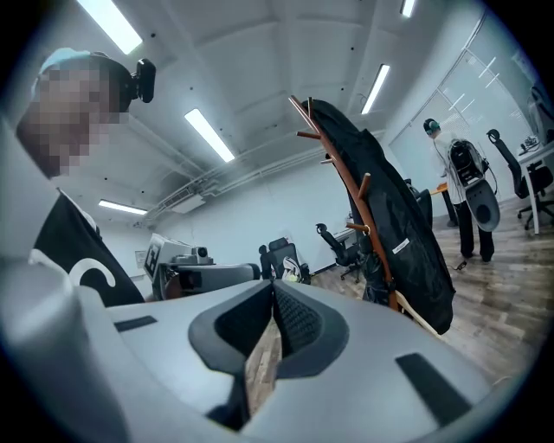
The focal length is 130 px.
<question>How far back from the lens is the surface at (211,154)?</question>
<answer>109.1 in</answer>
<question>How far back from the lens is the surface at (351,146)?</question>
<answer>15.8 in</answer>
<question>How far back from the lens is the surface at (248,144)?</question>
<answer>122.4 in</answer>
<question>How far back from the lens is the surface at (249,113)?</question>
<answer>91.0 in</answer>
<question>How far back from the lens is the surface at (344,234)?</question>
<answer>103.4 in</answer>
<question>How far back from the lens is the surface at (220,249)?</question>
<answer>133.7 in</answer>
